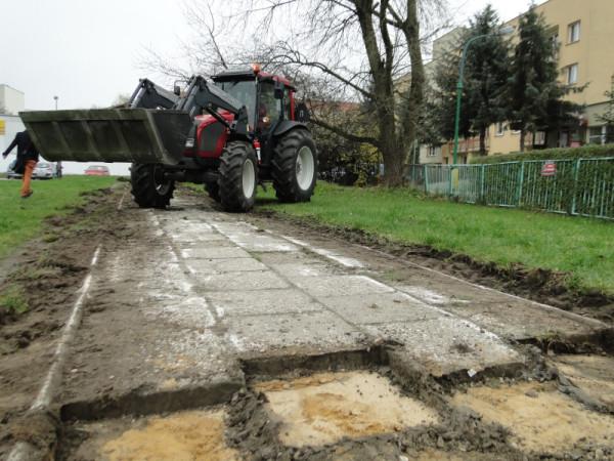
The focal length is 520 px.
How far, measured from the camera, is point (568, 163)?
12.1 meters

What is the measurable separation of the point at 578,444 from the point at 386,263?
3.51 meters

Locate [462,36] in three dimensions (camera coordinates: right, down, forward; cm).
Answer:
(806, -1008, 2711)

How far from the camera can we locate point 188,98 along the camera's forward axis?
30.1 feet

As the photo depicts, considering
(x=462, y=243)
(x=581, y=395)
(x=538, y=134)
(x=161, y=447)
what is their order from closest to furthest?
(x=161, y=447)
(x=581, y=395)
(x=462, y=243)
(x=538, y=134)

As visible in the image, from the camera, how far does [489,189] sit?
15.4 m

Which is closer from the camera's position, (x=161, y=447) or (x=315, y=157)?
(x=161, y=447)

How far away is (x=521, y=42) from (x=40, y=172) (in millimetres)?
27953

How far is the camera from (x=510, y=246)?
20.7ft

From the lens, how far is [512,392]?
253cm

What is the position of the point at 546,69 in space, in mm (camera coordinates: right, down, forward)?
(11932, -8014, 25922)

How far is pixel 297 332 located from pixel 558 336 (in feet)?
5.31

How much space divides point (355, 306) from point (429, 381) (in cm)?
124

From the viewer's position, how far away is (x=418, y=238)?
694cm

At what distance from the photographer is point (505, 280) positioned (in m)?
5.04

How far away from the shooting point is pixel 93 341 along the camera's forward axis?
293cm

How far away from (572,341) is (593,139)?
2887 centimetres

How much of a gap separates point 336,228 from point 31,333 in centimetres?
568

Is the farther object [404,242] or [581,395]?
[404,242]

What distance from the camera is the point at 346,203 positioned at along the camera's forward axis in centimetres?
1319

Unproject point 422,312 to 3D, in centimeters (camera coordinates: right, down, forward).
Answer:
(80, 57, 362)

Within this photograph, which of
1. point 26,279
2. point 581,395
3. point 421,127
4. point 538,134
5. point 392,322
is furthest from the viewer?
point 538,134
